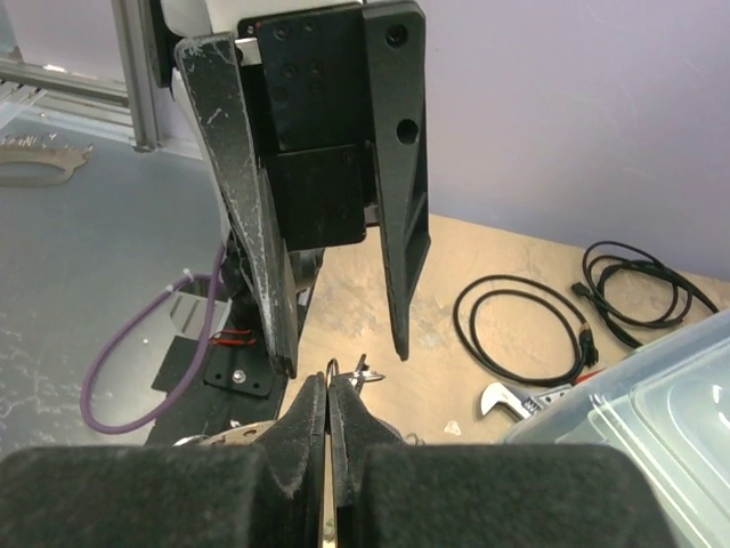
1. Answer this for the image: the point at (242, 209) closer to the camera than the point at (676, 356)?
Yep
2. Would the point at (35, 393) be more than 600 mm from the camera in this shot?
Nope
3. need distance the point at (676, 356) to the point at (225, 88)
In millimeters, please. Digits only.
353
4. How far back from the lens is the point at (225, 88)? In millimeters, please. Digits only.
171
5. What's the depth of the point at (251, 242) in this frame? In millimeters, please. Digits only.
178
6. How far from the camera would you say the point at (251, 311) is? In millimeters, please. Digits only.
520
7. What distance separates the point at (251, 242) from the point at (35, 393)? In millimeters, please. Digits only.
411
